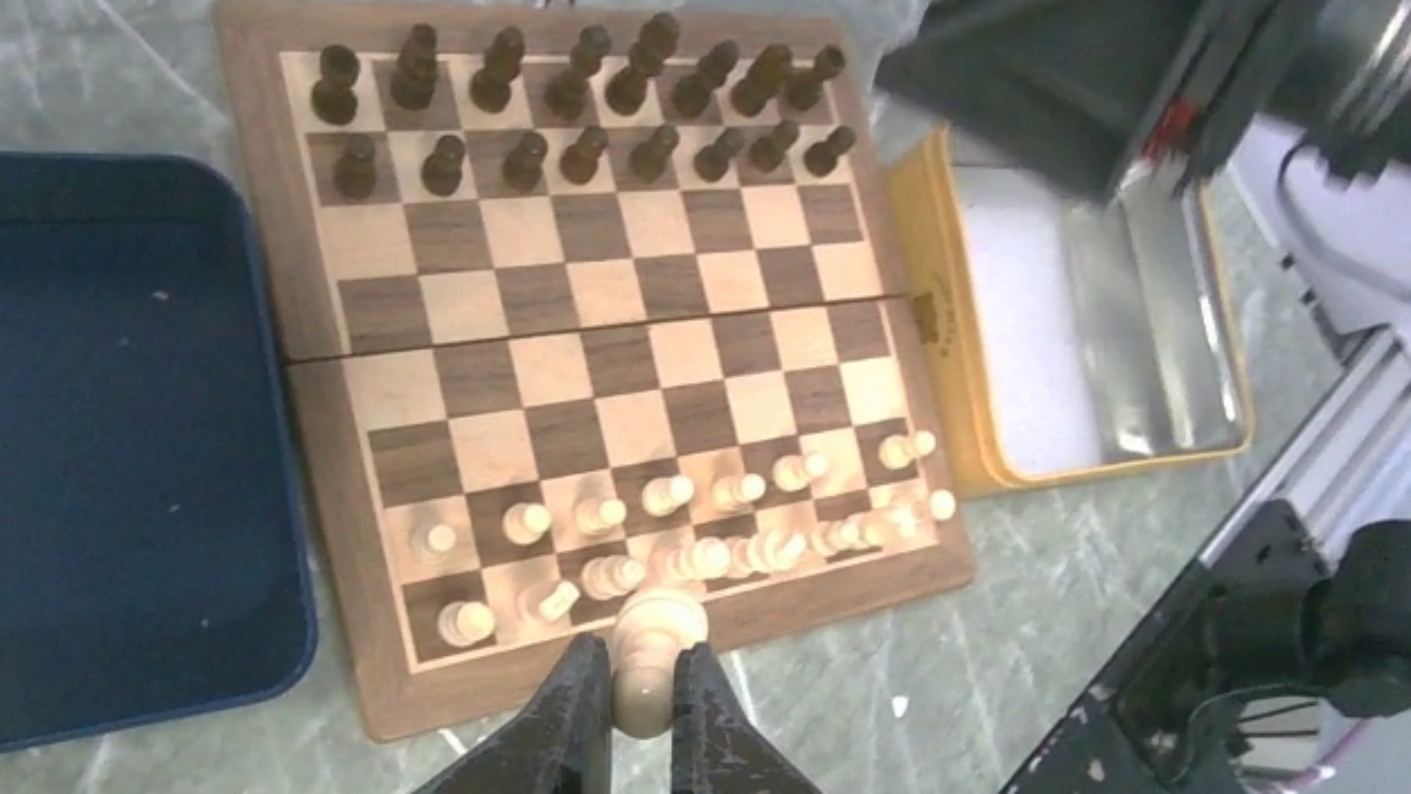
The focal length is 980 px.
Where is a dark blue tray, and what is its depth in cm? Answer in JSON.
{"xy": [28, 574], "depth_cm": 33.6}
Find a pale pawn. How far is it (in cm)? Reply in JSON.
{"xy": [524, 524], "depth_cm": 36.6}
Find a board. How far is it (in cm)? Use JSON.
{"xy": [571, 339], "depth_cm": 40.4}
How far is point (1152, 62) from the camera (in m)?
0.258
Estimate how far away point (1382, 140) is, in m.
0.260
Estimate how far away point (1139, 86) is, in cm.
26.2
